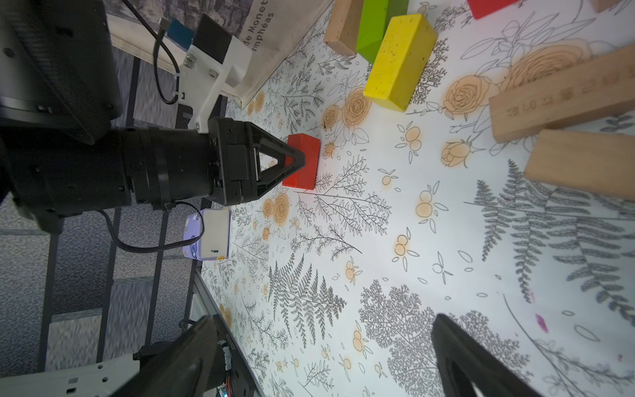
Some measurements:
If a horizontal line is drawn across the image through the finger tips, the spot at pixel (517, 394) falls below it.
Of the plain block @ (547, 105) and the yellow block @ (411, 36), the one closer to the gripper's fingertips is the plain block.
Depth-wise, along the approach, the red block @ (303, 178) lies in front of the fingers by 0.186 meters.
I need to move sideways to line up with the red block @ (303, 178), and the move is 0.023 meters left.
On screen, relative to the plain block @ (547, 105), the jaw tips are lower.
